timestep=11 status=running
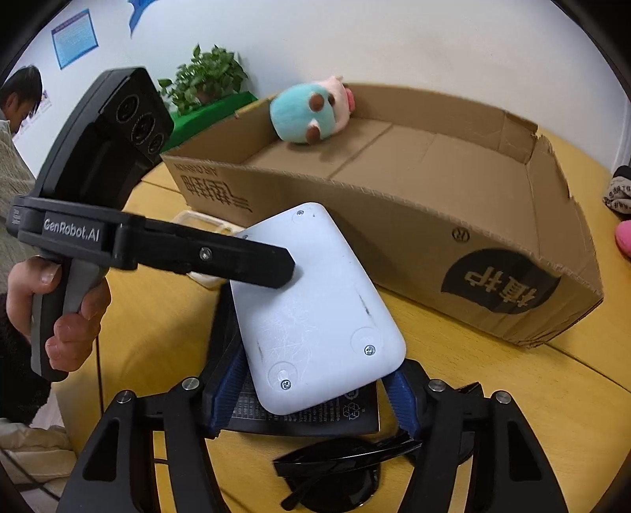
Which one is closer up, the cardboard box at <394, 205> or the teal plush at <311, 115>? the cardboard box
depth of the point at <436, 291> 148 millimetres
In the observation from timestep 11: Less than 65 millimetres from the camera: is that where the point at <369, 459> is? no
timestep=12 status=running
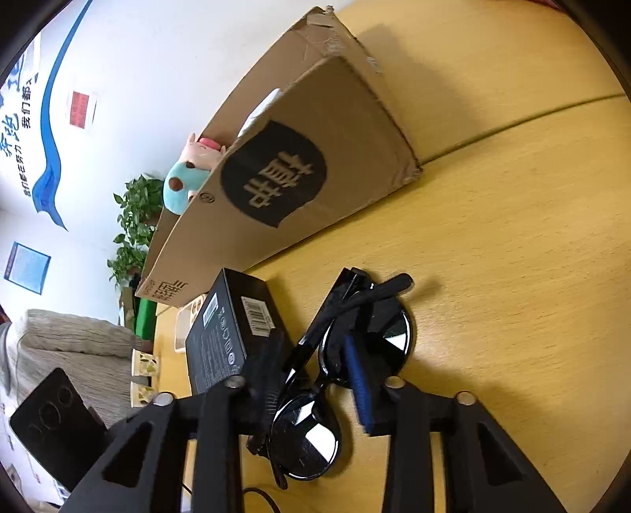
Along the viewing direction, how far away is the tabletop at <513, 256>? 77 millimetres
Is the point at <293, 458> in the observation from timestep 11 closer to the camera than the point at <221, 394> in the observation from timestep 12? no
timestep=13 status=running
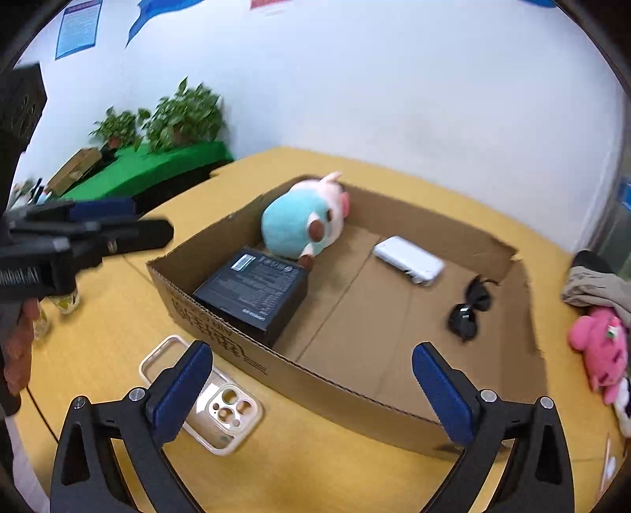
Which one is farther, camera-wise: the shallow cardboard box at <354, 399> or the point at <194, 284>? the point at <194, 284>
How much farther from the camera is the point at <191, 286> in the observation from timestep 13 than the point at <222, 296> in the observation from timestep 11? 124 millimetres
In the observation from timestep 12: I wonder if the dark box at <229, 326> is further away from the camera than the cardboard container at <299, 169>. yes
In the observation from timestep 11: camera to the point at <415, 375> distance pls 81 millimetres
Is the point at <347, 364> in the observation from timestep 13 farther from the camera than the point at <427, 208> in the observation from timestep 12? yes
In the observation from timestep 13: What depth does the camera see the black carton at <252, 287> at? 251 millimetres
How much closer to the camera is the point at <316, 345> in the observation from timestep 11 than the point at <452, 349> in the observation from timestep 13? 162 millimetres
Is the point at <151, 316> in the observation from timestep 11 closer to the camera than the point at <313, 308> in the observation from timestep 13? yes
